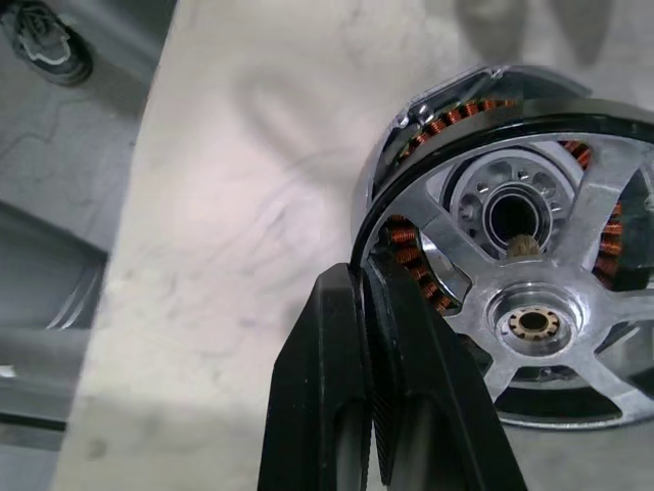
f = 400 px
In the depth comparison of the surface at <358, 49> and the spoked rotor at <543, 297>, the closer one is the spoked rotor at <543, 297>.
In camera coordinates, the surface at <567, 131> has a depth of 73 millimetres.
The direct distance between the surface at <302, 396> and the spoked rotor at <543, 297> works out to 59 millimetres.
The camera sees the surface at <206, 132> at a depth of 150 millimetres.
